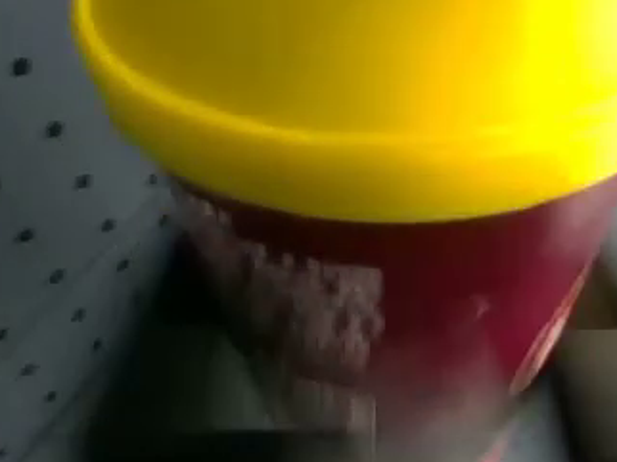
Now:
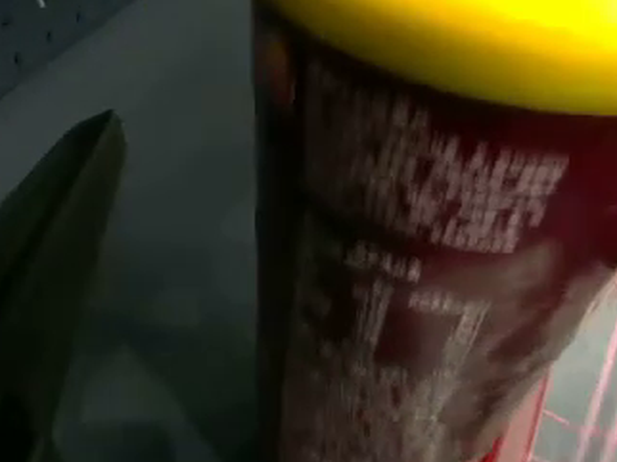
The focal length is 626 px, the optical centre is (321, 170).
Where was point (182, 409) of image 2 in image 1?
out of view
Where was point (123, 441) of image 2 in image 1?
out of view
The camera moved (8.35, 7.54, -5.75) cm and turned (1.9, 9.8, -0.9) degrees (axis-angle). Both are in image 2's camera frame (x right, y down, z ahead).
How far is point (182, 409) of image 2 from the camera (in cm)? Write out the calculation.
Same point in image 1: out of view, so can't triangulate
Depth ≈ 22.9 cm
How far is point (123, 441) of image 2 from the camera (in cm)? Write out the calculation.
Same point in image 1: out of view, so can't triangulate
Depth ≈ 22.0 cm
